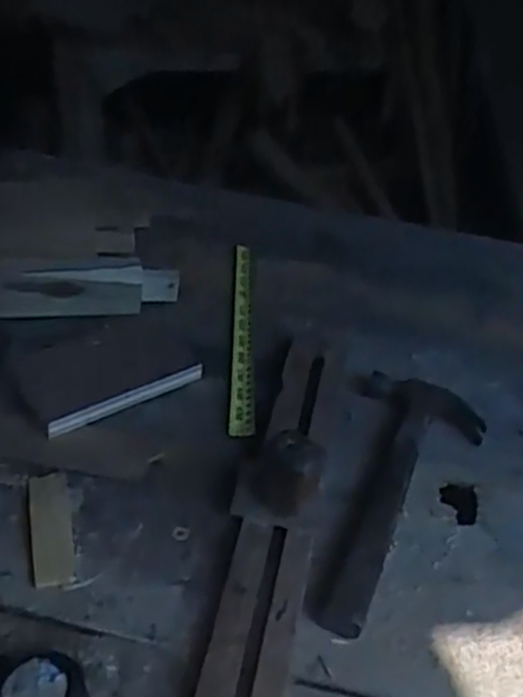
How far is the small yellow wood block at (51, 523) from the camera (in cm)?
60.7
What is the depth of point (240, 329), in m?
0.795
